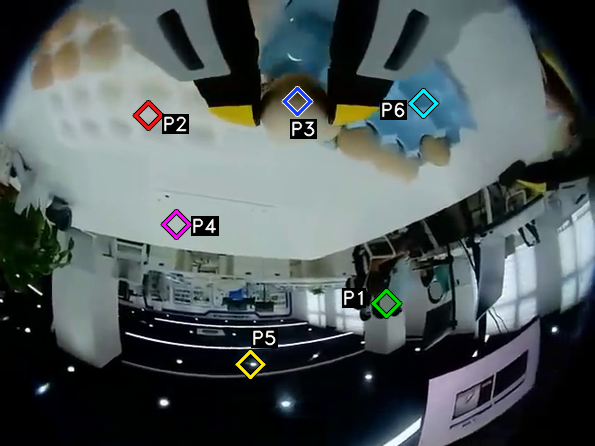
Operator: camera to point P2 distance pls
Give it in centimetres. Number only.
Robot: 16.6
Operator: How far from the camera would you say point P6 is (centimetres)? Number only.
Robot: 13.1
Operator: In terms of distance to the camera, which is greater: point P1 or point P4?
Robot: point P1
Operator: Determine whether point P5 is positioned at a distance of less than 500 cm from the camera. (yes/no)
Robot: yes
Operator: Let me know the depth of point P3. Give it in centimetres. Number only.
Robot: 8.9
